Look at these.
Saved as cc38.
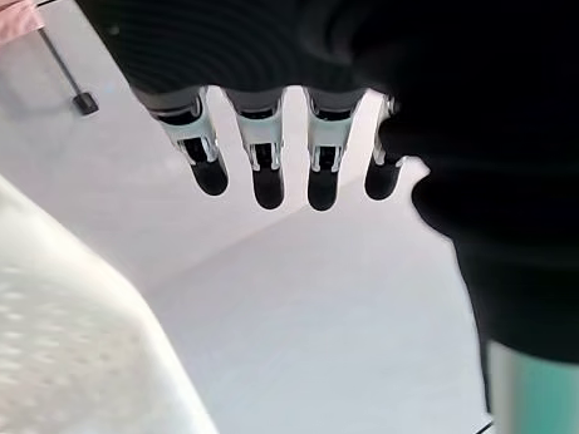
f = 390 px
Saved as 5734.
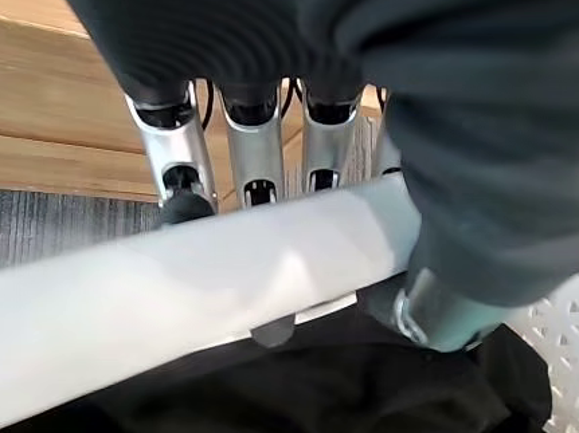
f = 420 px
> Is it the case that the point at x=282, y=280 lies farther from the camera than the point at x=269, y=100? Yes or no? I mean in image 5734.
No
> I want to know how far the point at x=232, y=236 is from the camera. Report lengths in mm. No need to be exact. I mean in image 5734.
Approx. 88 mm
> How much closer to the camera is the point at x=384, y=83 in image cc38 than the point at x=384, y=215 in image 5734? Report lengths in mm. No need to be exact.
37 mm
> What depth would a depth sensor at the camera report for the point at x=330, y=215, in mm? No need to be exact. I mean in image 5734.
Approx. 92 mm
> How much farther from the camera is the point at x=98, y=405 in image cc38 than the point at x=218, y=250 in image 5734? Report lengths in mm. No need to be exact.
91 mm
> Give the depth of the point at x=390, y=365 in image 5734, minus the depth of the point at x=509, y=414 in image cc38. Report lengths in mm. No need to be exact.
113 mm
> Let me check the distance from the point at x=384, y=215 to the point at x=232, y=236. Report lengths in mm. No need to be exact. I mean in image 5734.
Approx. 34 mm
